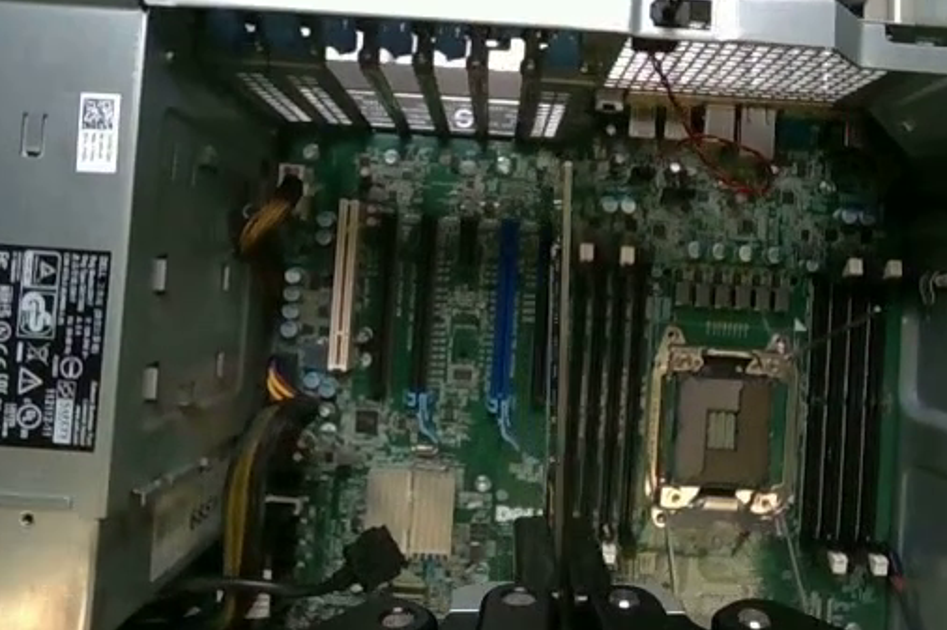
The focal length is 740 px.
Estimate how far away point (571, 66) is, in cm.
27.4
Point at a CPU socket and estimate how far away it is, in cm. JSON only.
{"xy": [719, 442], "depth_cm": 37.9}
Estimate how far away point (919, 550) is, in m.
0.355
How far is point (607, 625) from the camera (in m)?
0.100
